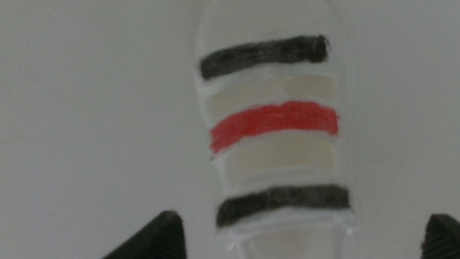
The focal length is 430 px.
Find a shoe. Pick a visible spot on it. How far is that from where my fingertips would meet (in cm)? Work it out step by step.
Where the fingertips would meet: pixel (300, 247), depth ≈ 11.9 cm
Shoe: pixel (275, 139), depth ≈ 15.8 cm
Forward = object depth - fingertip depth = 15.8 - 11.9 = 3.9 cm
Right of the fingertips ≈ -0.7 cm
Down from the fingertips ≈ -2.9 cm
Total distance = √(forward² + right² + down²) = √(3.9² + (-0.7)² + (-2.9)²) = 4.9 cm
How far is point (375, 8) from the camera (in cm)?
15.7
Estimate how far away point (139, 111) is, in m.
0.17
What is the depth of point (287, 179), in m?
0.16
